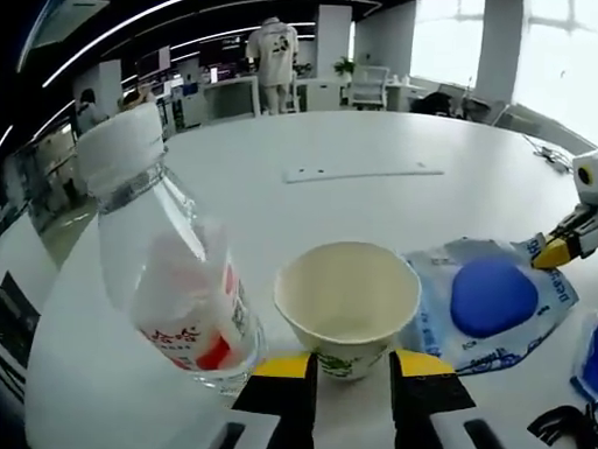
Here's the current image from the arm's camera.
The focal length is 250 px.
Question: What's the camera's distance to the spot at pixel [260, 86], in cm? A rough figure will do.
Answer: Roughly 221 cm

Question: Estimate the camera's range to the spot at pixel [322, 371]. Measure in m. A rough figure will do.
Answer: Roughly 0.15 m

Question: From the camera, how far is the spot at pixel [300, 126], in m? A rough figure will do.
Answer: Roughly 0.70 m

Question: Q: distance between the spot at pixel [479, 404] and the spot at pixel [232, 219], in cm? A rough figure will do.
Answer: Roughly 33 cm

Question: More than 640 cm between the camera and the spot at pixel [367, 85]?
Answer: Nope

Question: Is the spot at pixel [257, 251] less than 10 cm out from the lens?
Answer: Nope

